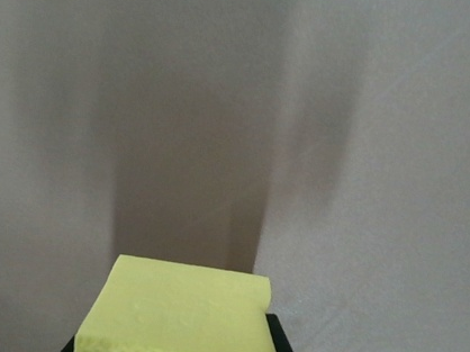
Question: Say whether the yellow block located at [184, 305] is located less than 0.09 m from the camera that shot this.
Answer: no

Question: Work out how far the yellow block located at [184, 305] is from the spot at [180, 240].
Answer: 0.068 m

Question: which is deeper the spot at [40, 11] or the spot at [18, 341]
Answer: the spot at [18, 341]

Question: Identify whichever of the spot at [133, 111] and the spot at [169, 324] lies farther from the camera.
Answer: the spot at [133, 111]

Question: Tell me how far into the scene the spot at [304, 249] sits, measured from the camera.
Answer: 0.199 m

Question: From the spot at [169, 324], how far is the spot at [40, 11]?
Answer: 0.145 m

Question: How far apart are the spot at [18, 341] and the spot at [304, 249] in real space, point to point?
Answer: 0.154 m

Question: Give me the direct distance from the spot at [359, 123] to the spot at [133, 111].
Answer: 0.097 m

